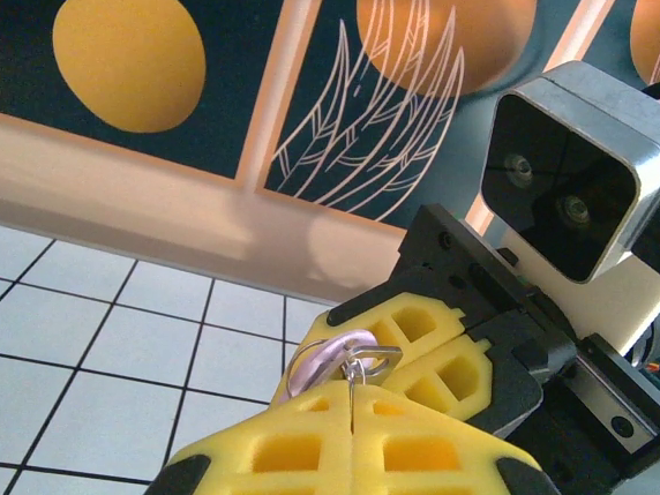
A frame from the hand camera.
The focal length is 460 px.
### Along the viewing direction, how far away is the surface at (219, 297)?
59.5cm

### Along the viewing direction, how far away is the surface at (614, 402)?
12.6cm

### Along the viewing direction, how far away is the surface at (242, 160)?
63.5cm

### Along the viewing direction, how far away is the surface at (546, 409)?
14.3cm

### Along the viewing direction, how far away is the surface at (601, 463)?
13.2cm

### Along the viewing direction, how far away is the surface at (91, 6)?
52.8cm

